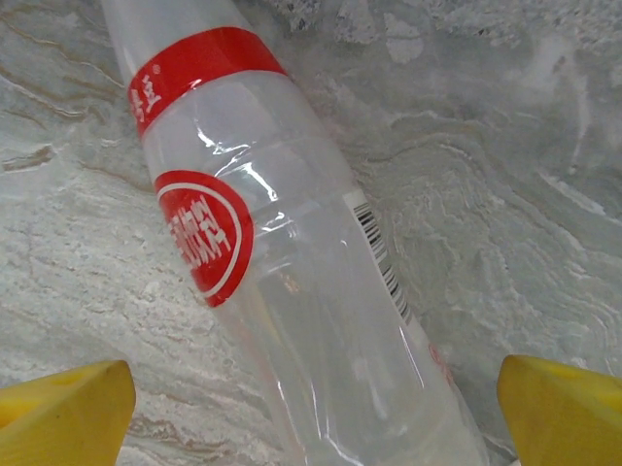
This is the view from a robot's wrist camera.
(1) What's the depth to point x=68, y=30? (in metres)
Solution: 0.138
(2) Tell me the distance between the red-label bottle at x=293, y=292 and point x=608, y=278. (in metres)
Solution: 0.114
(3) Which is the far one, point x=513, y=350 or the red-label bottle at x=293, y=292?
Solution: point x=513, y=350
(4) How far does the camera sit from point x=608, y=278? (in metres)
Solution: 0.130
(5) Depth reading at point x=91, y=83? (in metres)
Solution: 0.141
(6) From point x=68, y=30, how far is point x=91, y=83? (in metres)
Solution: 0.020
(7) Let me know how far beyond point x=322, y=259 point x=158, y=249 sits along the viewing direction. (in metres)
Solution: 0.056
